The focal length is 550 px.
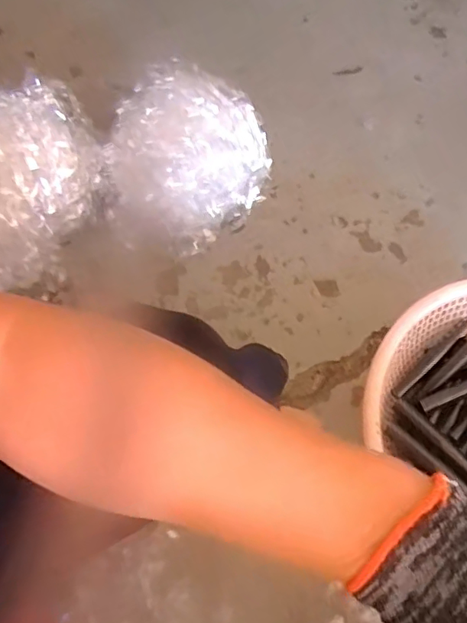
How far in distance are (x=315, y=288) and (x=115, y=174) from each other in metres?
0.340

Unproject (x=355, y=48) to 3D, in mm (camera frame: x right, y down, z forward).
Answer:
(231, -501, 1008)

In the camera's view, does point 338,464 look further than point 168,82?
No

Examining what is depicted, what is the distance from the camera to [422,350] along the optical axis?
0.768m

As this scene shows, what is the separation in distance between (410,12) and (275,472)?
1.091 m

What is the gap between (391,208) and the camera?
0.904 m

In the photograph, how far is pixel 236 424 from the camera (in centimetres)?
24.8

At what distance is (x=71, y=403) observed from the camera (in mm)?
245

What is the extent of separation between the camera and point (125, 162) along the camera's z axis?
73.0 centimetres

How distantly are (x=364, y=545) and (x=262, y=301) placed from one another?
0.639 m

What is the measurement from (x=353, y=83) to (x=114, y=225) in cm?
52.4

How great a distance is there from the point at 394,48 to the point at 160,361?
3.245ft

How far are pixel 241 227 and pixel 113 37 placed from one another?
70.0cm

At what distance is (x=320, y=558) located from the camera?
0.241 metres

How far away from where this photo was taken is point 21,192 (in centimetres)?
70.1

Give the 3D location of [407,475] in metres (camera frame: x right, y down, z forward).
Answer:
(0.075, 0.070, 0.239)

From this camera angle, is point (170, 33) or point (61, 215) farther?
point (170, 33)

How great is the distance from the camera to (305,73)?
3.221 feet

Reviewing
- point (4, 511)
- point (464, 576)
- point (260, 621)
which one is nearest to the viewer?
point (464, 576)

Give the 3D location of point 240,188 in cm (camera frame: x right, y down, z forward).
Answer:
(1.0, -17.9, 78.2)

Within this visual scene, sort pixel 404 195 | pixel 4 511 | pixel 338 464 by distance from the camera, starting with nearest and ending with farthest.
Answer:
pixel 338 464, pixel 4 511, pixel 404 195

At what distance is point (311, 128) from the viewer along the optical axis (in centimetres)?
95.6

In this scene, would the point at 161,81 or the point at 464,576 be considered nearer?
the point at 464,576
